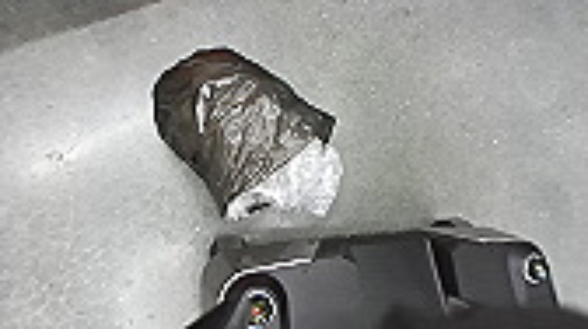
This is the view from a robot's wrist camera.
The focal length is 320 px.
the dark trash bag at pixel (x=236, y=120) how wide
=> about 23.1 cm
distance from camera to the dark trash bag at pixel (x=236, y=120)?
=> about 55.3 cm
